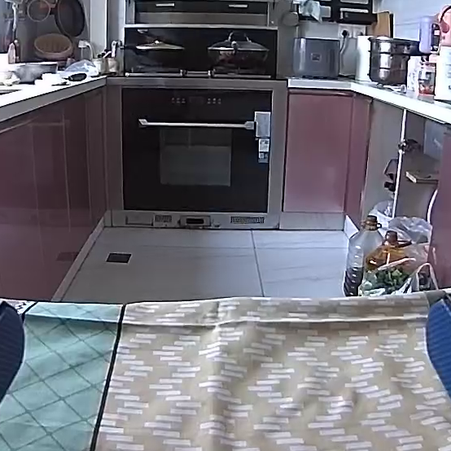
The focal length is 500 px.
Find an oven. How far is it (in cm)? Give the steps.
Location: (197, 155)
Edges: (114, 150), (283, 153)
Span in the image = √((283 − 114)² + (153 − 150)²) = 169 px
Actual span ≈ 86.9 cm
Depth = focal length × actual span / span in the image = 500 × 86.9 / 169 = 257.1 cm
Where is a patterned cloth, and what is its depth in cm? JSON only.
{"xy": [270, 416], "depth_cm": 29.7}
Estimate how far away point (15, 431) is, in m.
0.262
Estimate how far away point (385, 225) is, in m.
1.831
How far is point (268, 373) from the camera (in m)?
0.346
